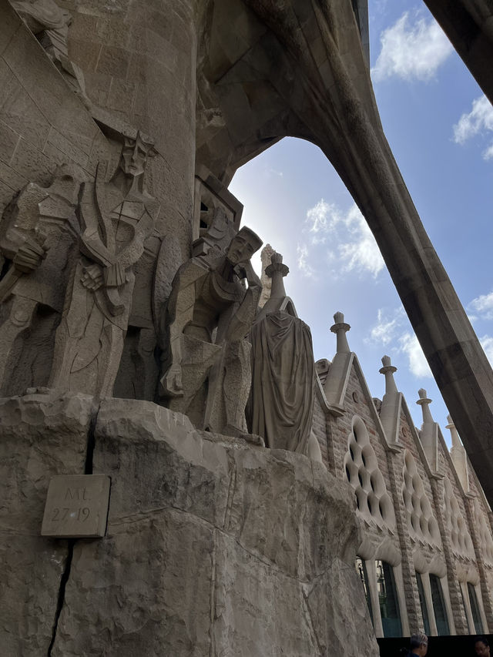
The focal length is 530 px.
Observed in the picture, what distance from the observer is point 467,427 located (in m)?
5.84

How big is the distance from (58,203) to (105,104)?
6.01ft

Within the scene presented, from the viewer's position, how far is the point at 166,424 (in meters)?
2.18

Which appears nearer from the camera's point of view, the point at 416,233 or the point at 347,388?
the point at 416,233

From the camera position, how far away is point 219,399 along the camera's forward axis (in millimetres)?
3377

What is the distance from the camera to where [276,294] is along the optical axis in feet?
35.3

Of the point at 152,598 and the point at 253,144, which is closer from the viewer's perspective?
the point at 152,598

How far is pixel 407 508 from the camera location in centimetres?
1341

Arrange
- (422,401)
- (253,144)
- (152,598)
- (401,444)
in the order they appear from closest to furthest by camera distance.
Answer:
(152,598) < (253,144) < (401,444) < (422,401)

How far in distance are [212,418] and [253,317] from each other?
2.47 ft

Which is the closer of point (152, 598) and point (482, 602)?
point (152, 598)

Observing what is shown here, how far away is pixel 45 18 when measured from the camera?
4.47 metres

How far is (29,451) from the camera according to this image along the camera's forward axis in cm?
207

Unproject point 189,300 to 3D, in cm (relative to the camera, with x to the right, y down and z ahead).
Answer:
(-39, -19, 361)

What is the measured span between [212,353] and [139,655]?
6.37 feet

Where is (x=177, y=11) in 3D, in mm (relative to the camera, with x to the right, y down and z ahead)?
(-784, -3610, 5988)

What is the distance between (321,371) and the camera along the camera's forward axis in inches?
544

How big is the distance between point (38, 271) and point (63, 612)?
200 cm

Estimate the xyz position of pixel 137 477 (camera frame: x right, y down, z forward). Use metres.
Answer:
(-0.42, 0.57, 2.03)

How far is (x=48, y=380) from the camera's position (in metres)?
2.88

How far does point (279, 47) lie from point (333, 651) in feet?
27.8

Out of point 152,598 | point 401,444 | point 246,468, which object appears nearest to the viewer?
point 152,598

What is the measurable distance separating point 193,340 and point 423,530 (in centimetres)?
1260
